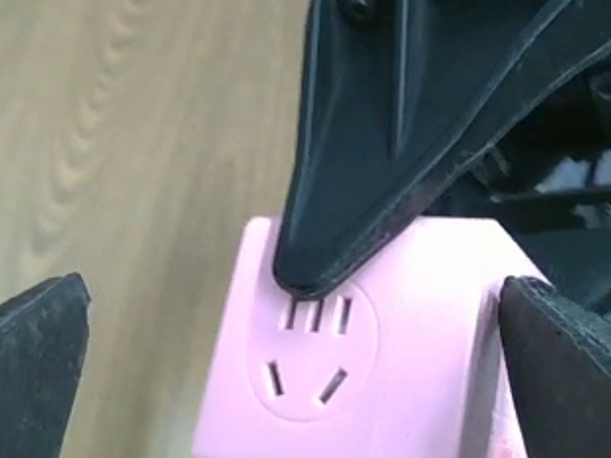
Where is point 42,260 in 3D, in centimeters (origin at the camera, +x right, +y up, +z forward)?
(-11.5, -1.4, 34.1)

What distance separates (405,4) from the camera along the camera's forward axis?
0.560ft

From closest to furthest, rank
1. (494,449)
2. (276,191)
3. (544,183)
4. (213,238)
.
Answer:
(494,449) < (544,183) < (213,238) < (276,191)

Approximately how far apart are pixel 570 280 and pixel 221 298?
20.8cm

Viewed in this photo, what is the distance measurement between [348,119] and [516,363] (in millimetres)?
65

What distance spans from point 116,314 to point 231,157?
12.0 centimetres

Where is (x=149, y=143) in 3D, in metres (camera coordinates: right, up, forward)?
(-0.081, 0.044, 0.404)

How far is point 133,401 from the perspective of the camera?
33.0 cm

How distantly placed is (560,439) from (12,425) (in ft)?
0.261

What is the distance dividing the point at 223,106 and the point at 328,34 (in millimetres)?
267

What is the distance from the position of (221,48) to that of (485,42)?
1.065ft

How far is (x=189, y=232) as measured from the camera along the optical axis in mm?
388

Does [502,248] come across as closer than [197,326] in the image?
Yes

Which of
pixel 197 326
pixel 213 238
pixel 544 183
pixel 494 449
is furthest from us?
pixel 213 238

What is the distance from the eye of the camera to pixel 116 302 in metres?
0.349

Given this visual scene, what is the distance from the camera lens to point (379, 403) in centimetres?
14.4

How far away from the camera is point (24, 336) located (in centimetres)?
11.9

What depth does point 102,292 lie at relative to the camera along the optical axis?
1.141ft

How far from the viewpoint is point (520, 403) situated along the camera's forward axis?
135mm

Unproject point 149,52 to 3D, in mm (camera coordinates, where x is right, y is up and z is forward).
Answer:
(-88, 100, 437)

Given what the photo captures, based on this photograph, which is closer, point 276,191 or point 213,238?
point 213,238

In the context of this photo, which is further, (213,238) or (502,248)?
(213,238)

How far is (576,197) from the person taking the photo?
21.8cm
